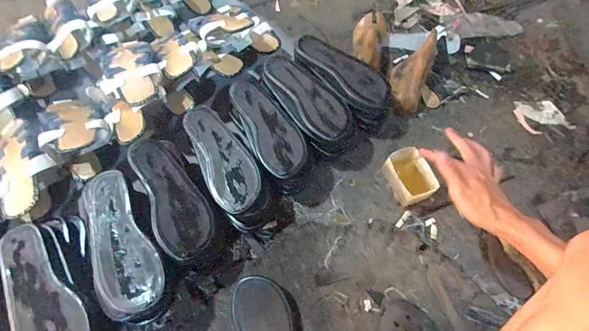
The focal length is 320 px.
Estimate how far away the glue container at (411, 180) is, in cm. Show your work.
Edges: (397, 150), (422, 200)
Actual span ≈ 11.3 cm
Span in the image = sqrt((422 - 397)^2 + (200 - 150)^2) = 56 px
Depth = focal length * actual span / span in the image = 320 * 11.3 / 56 = 64.6 cm
